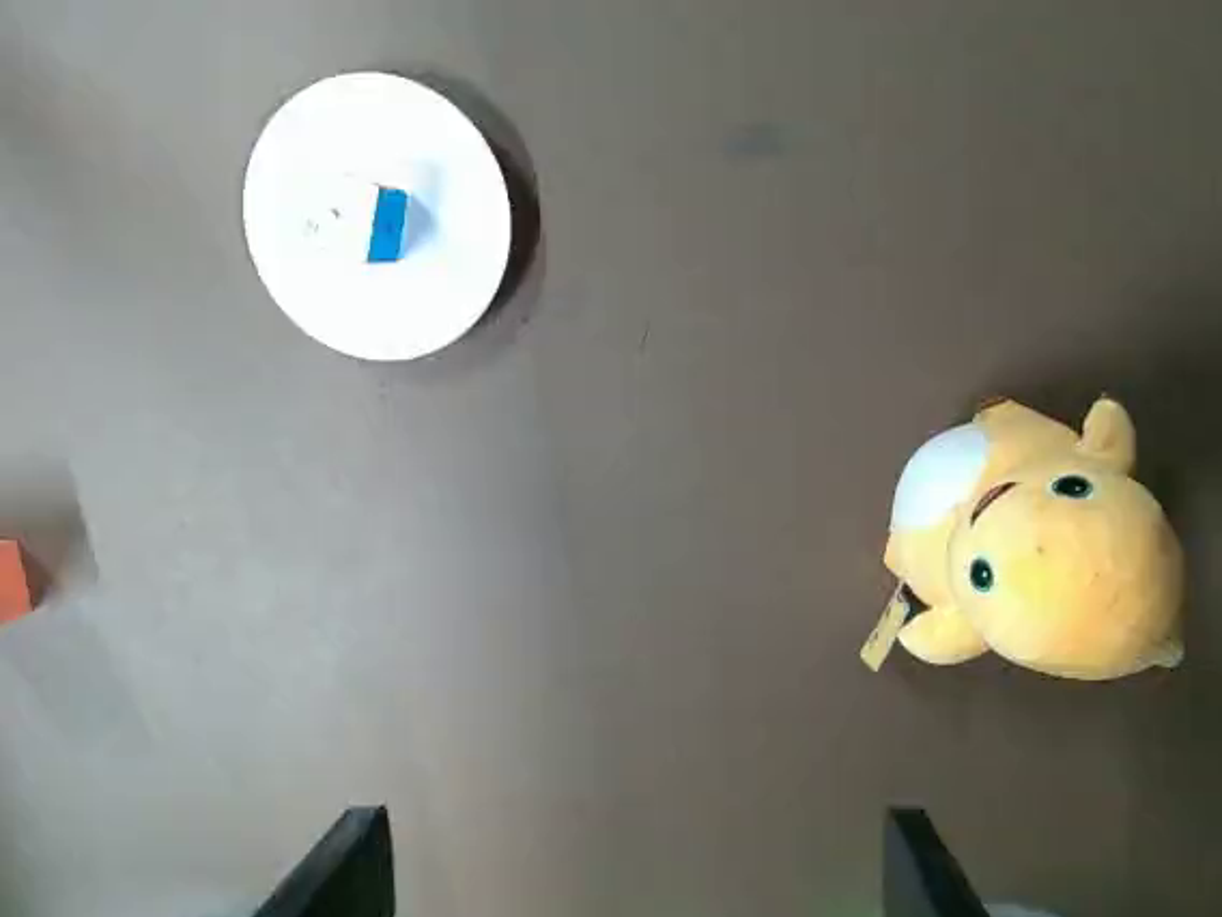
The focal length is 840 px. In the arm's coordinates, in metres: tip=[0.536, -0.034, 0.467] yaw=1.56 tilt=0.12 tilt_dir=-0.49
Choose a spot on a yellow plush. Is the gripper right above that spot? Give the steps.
Yellow plush: at (1044, 565)
Spot straight below the gripper: (714, 458)
Error right in the image ~ 0.162 m
Error up in the image ~ -0.021 m
Image right, in the arm's axes = (cos(yaw), sin(yaw)) = (cos(1.56), sin(1.56)) = (0.011, 1.000)
Image up, in the arm's axes = (-sin(yaw), cos(yaw)) = (-1.000, 0.011)
Move = error right * image right + error up * image up = 0.162 * (0.011, 1.000) + (-0.021) * (-1.000, 0.011) = (0.023, 0.162) m
Goal = tip + move = (0.536, -0.034) + (0.023, 0.162) = (0.559, 0.128) m
Distance to move = sqrt(0.023**2 + 0.162**2) = 0.164 m
Lined up (within 0.02 m)? 0.164 >= 0.02, so no
